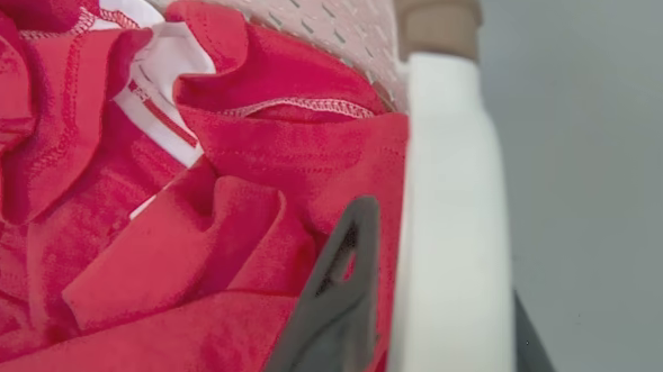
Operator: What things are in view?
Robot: Red and white clothes, a perforated basket, a white gripper part, a dark gripper finger
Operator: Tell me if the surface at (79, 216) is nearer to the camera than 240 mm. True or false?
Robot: True
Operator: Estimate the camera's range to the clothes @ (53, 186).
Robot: ~179 mm
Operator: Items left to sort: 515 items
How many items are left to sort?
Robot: 515 items
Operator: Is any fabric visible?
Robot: Yes, there is fabric.
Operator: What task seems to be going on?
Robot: Handling laundry in a basket
